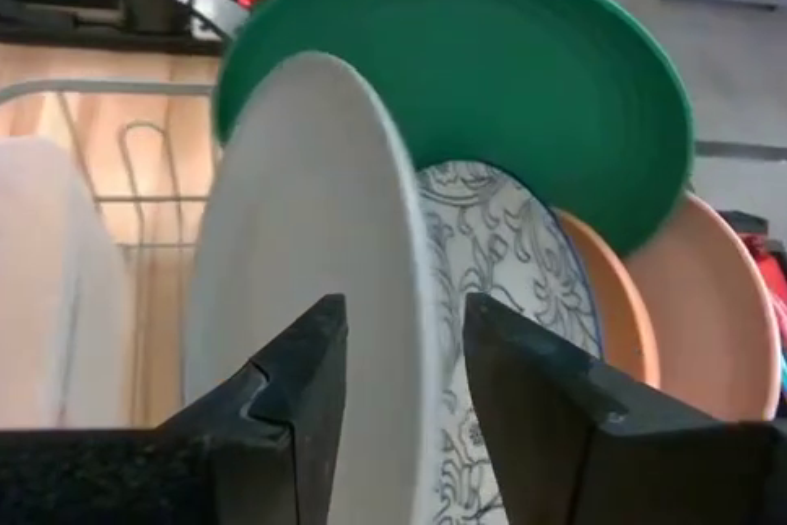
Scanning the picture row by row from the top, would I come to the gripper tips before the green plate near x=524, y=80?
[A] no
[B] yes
[A] no
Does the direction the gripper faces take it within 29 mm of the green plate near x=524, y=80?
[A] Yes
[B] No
[B] No
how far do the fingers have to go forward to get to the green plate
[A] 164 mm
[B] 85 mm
[A] 164 mm
